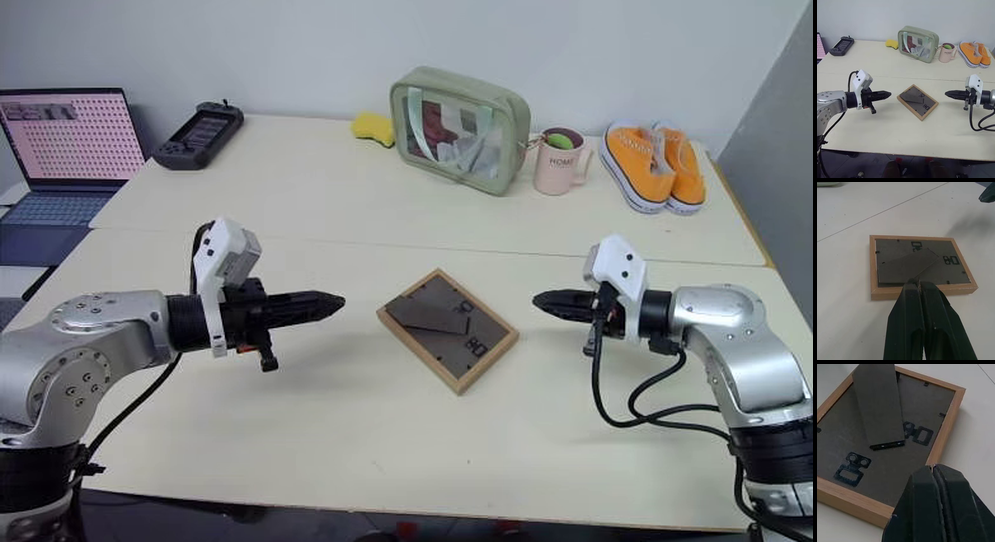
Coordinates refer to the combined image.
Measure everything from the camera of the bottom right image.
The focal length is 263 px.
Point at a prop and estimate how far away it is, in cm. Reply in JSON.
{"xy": [879, 402], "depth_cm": 23.8}
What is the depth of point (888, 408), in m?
0.235
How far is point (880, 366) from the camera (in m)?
0.266
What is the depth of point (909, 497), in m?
0.074
